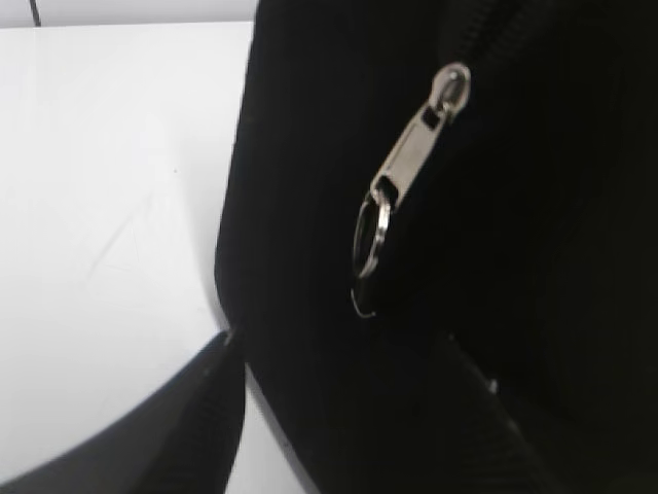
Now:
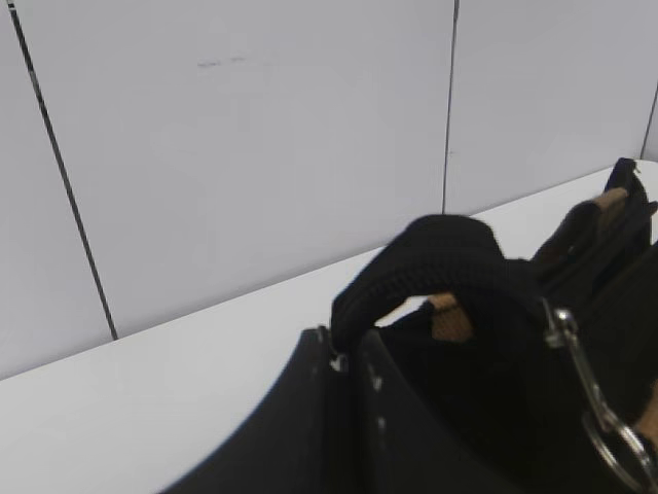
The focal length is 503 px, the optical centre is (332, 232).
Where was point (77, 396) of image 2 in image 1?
out of view
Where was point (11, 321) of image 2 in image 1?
out of view
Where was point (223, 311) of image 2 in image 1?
[160, 27]
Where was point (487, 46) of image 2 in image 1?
out of view
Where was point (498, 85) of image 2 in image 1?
out of view
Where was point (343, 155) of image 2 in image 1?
out of view
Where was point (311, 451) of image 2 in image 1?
on the gripper
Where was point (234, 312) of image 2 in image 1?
[174, 31]
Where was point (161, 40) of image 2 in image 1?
out of view
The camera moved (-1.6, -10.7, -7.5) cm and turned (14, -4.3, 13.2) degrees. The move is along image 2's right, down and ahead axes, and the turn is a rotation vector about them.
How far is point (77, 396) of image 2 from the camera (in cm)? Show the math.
In image 1: out of view, so can't triangulate
Depth by eye ~ 41.5 cm
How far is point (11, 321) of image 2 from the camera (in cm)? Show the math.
In image 1: out of view, so can't triangulate
Depth by eye ~ 43.4 cm
